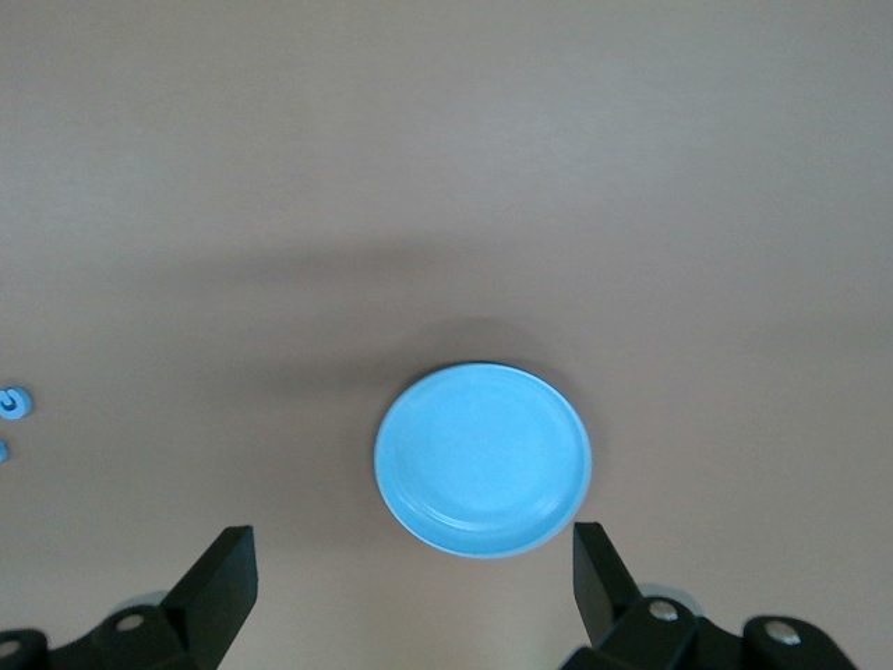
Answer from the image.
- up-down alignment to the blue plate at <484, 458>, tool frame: down by 9.7 cm
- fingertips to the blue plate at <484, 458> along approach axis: 34.4 cm
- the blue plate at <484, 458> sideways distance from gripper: right by 4.8 cm
